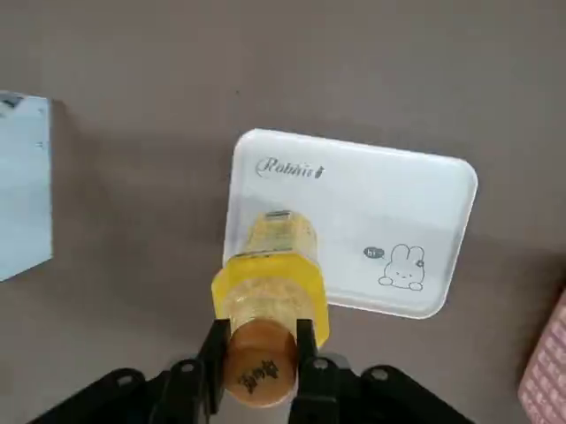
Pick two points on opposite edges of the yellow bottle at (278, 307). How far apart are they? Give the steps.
True span ≈ 5.9 cm
Opposite edges: (217, 316), (325, 301)
Span in pixels = √((325 - 217)² + (316 - 301)²) = 109 px
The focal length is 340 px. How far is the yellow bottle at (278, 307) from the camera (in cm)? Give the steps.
Distance from the camera = focal length × true span / span in pixels = 340 × 5.9 / 109 = 18.4 cm
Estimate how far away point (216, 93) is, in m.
0.435
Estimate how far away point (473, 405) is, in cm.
49.6
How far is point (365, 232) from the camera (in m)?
0.454
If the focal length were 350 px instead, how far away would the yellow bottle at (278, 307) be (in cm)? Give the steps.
Distance from the camera = focal length × true span / span in pixels = 350 × 5.9 / 109 = 18.9 cm
